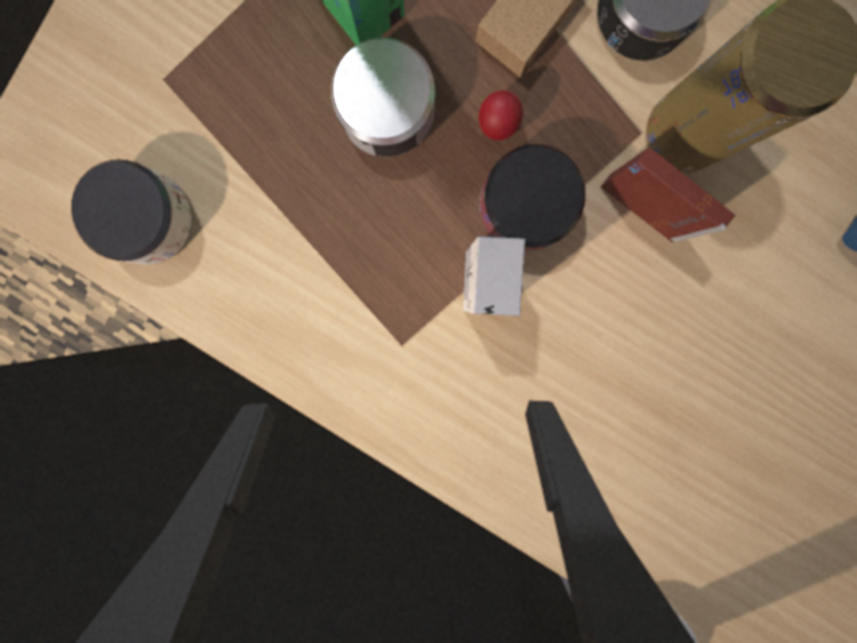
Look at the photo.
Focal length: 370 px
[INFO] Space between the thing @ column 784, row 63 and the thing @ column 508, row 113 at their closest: 0.115 metres
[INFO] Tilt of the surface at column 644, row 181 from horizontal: 90 degrees
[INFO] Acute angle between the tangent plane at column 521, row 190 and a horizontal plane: 0 degrees
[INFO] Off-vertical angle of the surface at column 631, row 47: 0 degrees
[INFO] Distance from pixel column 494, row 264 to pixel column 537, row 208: 0.084 metres
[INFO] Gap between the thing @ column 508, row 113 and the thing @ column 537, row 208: 0.014 metres
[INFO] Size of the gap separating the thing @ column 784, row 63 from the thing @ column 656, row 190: 0.033 metres
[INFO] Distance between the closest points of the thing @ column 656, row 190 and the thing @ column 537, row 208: 0.028 metres
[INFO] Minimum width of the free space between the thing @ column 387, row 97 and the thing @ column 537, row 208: 0.067 metres
